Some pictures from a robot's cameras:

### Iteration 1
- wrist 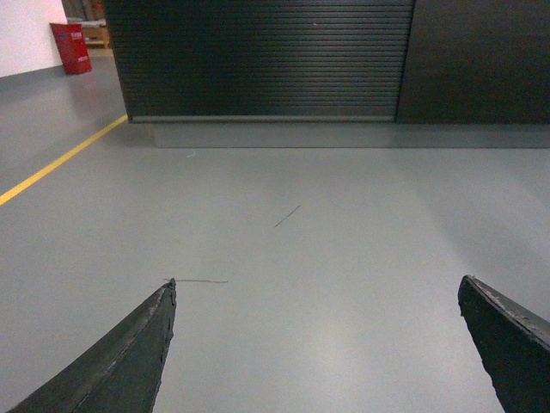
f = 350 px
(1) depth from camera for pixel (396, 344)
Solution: 79 centimetres
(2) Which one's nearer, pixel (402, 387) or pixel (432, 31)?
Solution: pixel (402, 387)
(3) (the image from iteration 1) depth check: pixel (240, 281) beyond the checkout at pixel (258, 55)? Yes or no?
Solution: no

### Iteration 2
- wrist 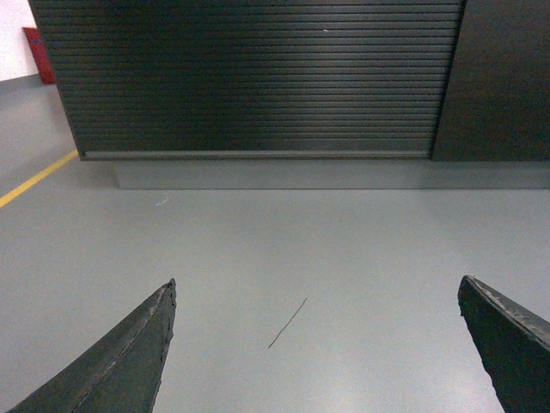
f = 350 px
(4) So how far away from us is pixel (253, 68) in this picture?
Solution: 115 centimetres
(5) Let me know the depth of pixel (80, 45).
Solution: 114 centimetres
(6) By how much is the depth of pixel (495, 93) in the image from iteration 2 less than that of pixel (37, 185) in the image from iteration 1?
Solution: 33 centimetres

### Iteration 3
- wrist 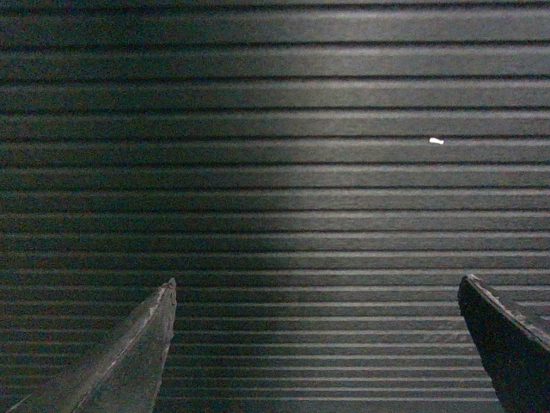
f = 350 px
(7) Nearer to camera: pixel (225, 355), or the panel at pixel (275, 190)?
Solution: the panel at pixel (275, 190)
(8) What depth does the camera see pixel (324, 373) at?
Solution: 42 centimetres
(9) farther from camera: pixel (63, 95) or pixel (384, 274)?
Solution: pixel (384, 274)
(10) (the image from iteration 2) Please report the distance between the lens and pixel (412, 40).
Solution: 110 centimetres
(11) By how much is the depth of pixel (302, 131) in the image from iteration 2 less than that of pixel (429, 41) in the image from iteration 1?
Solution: 27 centimetres
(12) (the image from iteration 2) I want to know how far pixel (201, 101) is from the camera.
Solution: 122 centimetres
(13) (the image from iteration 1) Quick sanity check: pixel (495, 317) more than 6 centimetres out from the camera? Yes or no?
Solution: yes
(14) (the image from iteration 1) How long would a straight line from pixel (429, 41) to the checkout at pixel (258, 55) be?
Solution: 77 centimetres
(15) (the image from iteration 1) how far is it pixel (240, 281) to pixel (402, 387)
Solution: 48 centimetres
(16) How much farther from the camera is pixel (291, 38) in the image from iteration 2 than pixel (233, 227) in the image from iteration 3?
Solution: 79 centimetres
